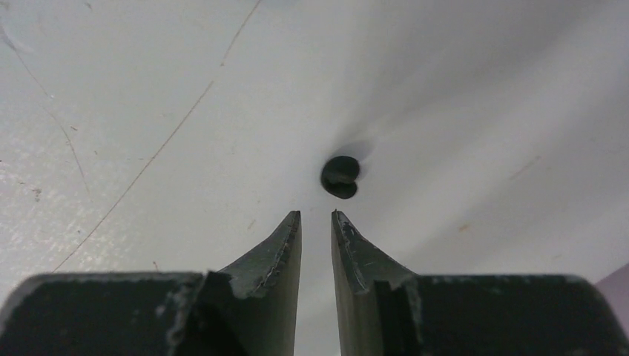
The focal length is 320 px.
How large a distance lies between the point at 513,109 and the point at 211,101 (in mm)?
177

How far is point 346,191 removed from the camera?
18.7cm

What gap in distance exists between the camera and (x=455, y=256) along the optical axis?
0.27 meters

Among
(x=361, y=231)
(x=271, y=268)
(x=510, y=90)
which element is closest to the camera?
(x=271, y=268)

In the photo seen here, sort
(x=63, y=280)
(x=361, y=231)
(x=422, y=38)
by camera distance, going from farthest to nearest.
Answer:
(x=361, y=231) > (x=422, y=38) > (x=63, y=280)

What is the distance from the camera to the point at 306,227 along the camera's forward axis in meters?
0.21

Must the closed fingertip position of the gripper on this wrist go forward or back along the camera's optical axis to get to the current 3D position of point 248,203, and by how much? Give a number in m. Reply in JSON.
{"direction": "forward", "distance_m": 0.036}

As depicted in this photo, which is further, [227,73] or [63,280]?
[227,73]

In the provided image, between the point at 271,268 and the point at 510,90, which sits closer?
the point at 271,268

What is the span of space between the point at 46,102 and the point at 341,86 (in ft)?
0.43

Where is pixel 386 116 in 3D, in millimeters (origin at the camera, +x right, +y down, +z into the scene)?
(38, -35, 176)

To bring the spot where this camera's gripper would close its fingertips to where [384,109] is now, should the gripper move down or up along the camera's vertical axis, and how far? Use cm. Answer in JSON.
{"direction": "up", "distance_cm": 5.5}

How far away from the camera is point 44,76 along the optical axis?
0.420 feet

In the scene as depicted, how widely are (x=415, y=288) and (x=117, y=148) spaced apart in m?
0.16

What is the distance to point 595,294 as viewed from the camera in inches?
1.30

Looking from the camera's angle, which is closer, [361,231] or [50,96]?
[50,96]

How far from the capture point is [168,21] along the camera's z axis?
12.8 centimetres

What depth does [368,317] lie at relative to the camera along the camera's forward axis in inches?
1.96

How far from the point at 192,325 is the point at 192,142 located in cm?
14.0

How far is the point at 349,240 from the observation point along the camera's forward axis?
0.10m

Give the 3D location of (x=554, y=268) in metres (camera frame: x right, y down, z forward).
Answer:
(0.238, 0.089, 0.316)

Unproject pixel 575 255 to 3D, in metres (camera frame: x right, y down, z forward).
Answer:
(0.256, 0.076, 0.313)

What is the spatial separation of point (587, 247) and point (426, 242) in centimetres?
19.4

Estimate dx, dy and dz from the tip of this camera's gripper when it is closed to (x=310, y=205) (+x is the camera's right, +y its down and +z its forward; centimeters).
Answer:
(-0.4, -0.1, 4.8)

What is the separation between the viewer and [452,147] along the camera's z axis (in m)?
0.20

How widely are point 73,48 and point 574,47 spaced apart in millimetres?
252

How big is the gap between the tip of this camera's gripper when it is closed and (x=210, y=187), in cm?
6.4
